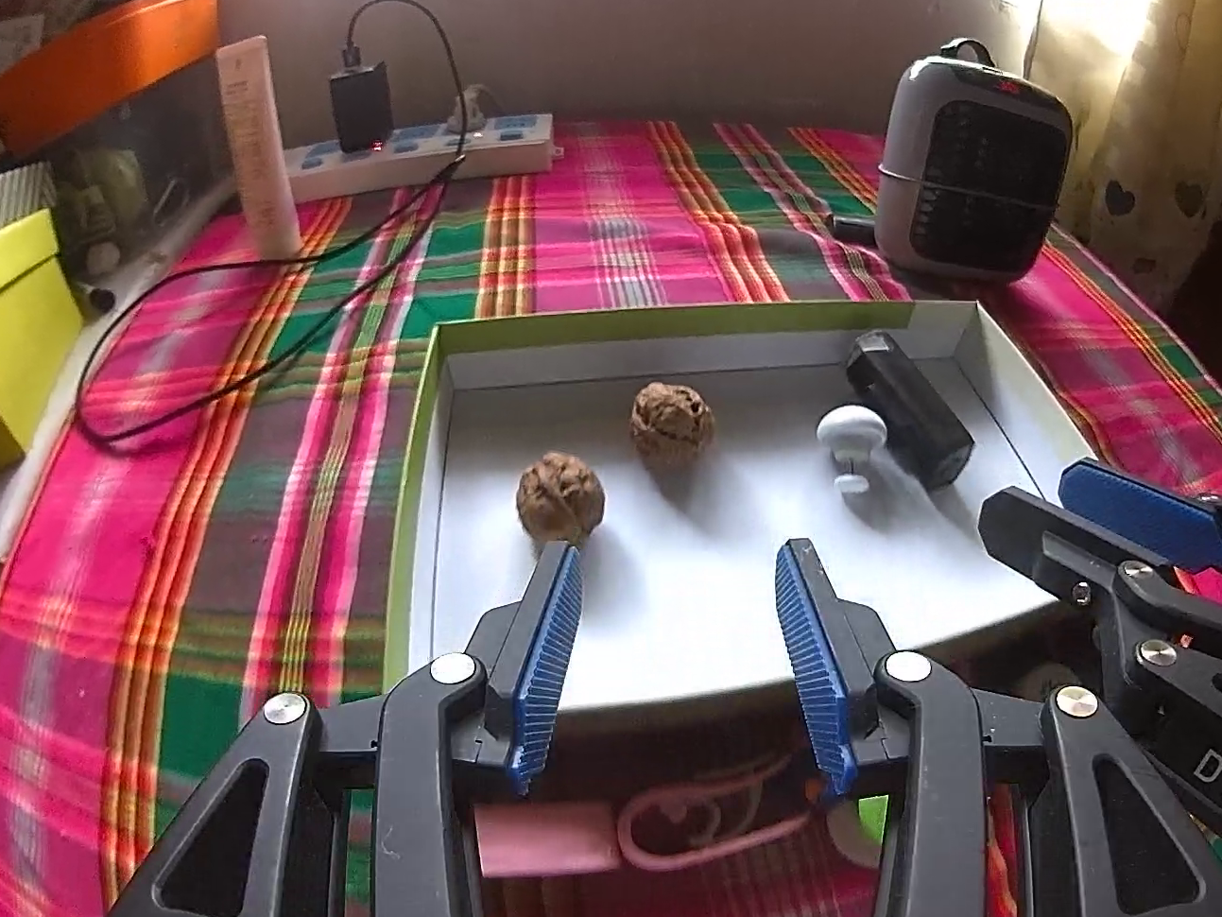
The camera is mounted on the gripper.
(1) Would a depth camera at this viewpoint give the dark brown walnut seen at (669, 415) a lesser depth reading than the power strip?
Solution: Yes
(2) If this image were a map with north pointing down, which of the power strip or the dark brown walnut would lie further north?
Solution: The dark brown walnut
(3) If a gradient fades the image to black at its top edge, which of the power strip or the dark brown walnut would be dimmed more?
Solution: The power strip
